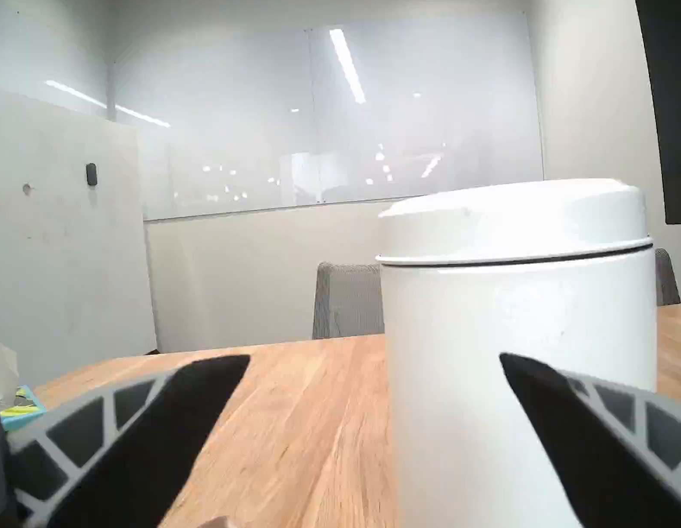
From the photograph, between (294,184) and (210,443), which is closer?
(210,443)

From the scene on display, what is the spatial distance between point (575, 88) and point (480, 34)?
925 millimetres

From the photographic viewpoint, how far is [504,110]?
262.7 centimetres

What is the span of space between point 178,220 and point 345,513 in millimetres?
2907

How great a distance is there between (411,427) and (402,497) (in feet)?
0.181

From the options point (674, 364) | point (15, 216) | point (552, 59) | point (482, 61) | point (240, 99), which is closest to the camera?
point (674, 364)

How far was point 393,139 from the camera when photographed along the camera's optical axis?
2.745 metres

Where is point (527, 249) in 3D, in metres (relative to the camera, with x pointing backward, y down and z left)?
(-0.182, -0.007, -0.084)

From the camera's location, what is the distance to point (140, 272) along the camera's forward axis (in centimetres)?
277.7

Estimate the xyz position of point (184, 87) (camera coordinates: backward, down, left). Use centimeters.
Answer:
(-292.9, -125.5, 112.5)

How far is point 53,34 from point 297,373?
2872 millimetres

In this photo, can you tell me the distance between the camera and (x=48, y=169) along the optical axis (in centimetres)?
203.6

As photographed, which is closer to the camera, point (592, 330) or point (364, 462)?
point (592, 330)

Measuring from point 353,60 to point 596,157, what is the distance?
5.560ft

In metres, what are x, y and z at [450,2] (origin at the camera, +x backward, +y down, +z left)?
(-2.640, -1.782, -0.730)

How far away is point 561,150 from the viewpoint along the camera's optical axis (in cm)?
230.4

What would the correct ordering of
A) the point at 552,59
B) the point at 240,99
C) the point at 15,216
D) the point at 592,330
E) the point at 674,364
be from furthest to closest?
the point at 240,99, the point at 552,59, the point at 15,216, the point at 674,364, the point at 592,330

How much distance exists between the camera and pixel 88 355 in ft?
7.455

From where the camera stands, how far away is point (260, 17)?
9.279 feet

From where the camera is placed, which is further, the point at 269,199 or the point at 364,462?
the point at 269,199

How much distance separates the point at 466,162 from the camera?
8.799 ft

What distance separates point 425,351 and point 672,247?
64.56 inches

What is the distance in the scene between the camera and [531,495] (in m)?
0.189
